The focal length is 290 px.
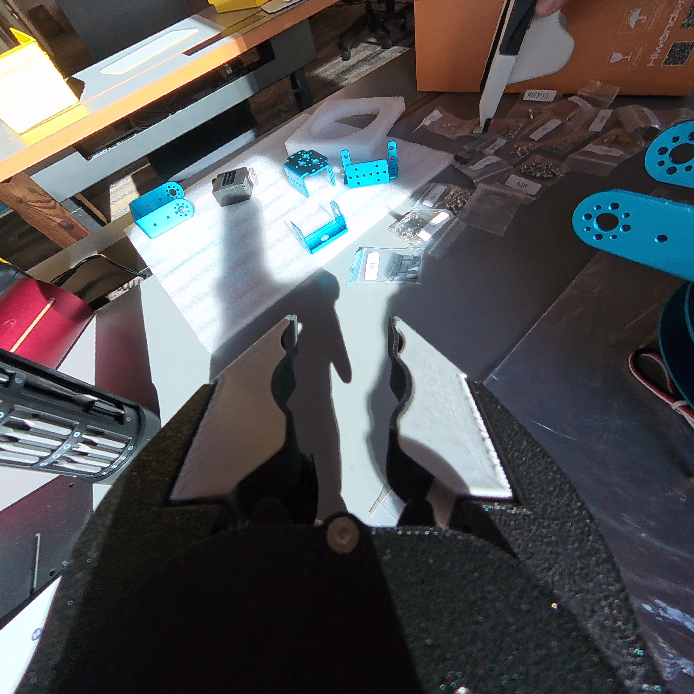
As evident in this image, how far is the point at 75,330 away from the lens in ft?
0.928

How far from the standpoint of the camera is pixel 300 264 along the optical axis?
27.2cm

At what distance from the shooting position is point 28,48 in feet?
2.401

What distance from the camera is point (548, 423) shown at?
161mm

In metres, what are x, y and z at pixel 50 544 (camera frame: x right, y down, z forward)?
(-0.194, 0.129, 0.190)

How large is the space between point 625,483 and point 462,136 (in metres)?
0.349

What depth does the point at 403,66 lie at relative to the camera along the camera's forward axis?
1.511 ft

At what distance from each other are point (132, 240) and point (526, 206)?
0.439m

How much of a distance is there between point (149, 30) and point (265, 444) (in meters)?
1.978

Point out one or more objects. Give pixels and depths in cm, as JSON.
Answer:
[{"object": "red case", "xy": [34, 323], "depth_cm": 25.0}, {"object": "white foam block", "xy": [352, 123], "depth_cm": 39.5}, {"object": "orange cardboard box", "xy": [619, 44], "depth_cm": 26.8}, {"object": "white foam sheet", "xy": [232, 264], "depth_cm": 29.4}, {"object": "grey servo", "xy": [232, 186], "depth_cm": 33.6}]

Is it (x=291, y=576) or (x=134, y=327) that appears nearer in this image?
(x=291, y=576)

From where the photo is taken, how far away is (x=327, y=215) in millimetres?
300

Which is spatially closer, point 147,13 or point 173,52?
point 173,52

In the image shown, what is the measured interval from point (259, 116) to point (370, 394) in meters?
3.104

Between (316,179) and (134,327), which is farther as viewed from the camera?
(316,179)

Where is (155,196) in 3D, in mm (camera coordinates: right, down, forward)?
(-245, -193, 372)

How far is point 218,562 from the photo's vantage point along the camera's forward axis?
0.157ft

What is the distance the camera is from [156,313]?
0.944 ft
